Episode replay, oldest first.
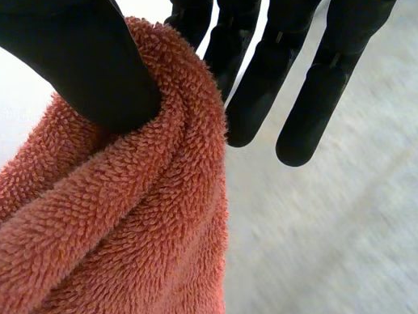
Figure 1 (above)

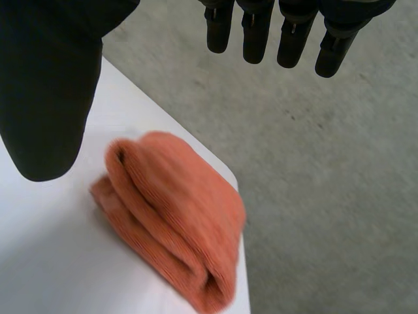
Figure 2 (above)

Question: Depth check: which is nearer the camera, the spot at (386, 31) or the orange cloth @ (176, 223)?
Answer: the orange cloth @ (176, 223)

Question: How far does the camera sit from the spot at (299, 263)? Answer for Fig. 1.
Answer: roughly 67.7 cm

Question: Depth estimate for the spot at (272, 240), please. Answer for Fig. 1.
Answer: roughly 72.9 cm

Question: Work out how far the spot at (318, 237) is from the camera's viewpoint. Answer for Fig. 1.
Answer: roughly 69.6 cm

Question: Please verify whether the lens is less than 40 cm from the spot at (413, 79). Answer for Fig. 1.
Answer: no

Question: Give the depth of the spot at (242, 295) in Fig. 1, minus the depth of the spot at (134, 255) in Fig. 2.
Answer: 41.9 cm

